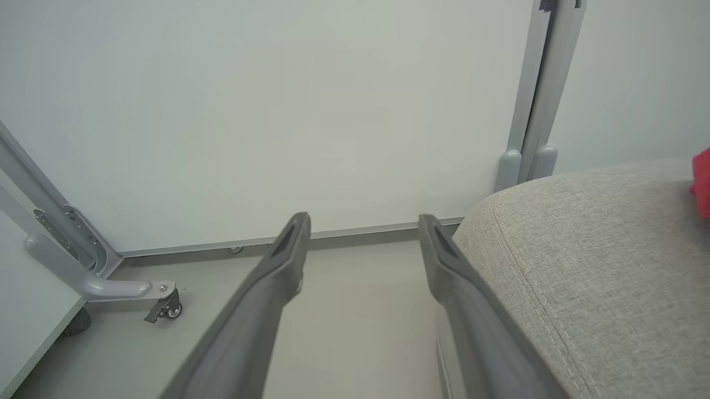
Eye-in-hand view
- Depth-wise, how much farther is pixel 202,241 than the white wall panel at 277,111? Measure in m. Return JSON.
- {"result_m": 0.19}
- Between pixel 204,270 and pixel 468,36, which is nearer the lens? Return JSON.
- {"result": "pixel 468,36"}
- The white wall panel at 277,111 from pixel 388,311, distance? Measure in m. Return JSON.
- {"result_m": 0.43}
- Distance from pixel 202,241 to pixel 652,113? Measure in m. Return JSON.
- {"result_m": 0.96}
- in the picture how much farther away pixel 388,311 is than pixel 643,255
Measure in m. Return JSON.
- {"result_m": 0.37}
